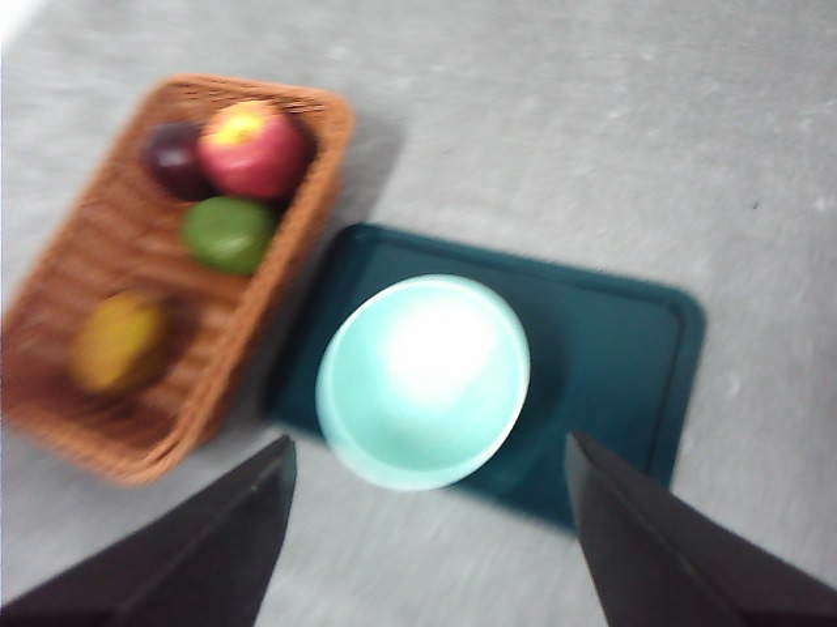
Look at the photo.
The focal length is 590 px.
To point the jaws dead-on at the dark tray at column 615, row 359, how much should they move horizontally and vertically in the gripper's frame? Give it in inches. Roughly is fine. 5 in to the right / 4 in down.
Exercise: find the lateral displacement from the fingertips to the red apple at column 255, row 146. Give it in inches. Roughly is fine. 5 in to the left.
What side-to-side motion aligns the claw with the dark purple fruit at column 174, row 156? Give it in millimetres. 188 mm to the left.
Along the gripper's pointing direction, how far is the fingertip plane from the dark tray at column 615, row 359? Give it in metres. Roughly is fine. 0.23 m.
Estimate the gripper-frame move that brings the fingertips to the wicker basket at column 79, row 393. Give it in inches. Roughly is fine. 10 in to the left / 6 in down / 11 in forward.
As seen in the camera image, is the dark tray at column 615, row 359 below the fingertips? No.
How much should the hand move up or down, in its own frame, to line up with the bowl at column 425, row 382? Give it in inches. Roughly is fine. 4 in down.
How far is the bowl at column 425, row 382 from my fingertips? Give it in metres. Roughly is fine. 0.26 m.
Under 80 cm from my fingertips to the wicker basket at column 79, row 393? Yes.
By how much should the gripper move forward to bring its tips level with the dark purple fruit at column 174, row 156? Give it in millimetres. 347 mm.
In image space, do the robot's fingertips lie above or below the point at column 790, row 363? Below.
